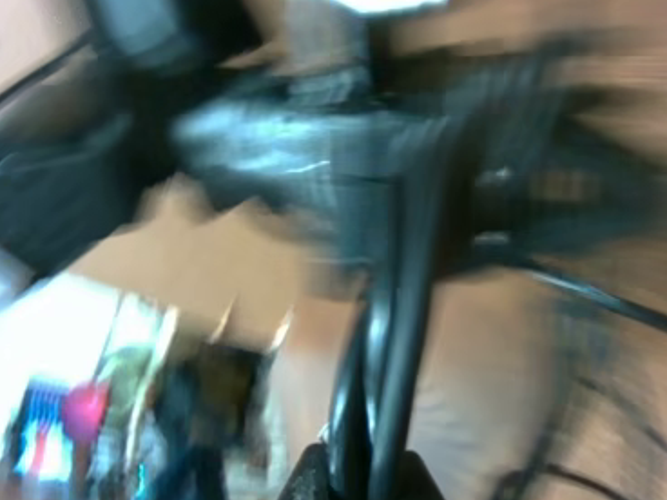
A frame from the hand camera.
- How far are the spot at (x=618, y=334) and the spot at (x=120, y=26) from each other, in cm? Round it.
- Approx. 31 centimeters
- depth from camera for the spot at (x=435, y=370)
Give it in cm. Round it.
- Approx. 53 centimeters
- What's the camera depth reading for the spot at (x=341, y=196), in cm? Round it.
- Approx. 18 centimeters
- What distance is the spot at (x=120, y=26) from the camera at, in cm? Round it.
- Approx. 22 centimeters
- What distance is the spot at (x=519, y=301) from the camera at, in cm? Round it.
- Approx. 45 centimeters
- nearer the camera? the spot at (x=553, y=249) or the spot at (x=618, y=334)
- The spot at (x=553, y=249)
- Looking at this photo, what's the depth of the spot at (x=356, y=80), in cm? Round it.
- Approx. 18 centimeters
